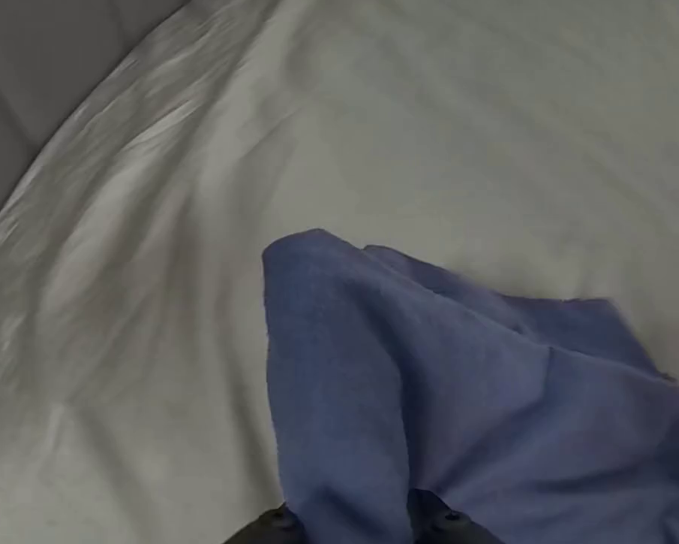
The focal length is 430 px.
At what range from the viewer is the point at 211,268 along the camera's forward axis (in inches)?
9.44

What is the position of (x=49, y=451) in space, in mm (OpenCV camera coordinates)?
(-161, 93, 186)

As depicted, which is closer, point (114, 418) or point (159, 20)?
point (114, 418)

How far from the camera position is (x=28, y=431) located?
0.191 meters

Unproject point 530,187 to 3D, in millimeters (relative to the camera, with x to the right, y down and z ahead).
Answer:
(126, -58, 263)

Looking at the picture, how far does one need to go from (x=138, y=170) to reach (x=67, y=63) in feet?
0.498

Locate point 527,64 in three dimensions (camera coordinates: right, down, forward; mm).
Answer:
(171, -198, 347)

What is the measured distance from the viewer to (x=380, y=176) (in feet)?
0.891

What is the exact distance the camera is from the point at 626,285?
22.1 centimetres

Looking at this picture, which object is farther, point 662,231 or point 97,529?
point 662,231

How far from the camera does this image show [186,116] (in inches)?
12.66

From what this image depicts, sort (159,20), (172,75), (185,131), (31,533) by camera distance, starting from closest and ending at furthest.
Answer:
1. (31,533)
2. (185,131)
3. (172,75)
4. (159,20)

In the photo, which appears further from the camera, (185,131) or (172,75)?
(172,75)

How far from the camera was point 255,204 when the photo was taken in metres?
0.264

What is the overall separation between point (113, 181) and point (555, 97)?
361mm

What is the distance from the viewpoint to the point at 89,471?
181mm

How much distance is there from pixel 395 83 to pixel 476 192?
0.131 meters

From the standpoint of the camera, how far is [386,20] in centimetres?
39.3

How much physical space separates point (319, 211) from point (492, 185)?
11.4cm

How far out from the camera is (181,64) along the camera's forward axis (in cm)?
37.2

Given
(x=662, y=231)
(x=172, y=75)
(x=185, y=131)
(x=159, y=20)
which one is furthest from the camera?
(x=159, y=20)

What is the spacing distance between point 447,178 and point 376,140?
0.192ft

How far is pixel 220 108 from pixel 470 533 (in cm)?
33.2
